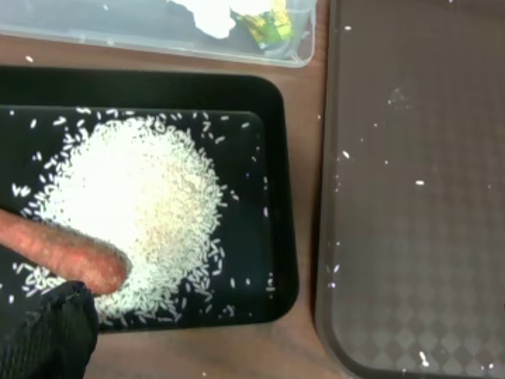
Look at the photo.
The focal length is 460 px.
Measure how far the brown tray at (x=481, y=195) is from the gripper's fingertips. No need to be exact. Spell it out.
three hundred forty-six millimetres

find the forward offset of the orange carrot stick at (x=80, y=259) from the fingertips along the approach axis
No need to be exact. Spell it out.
one hundred fifty-five millimetres

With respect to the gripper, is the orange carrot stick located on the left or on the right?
left

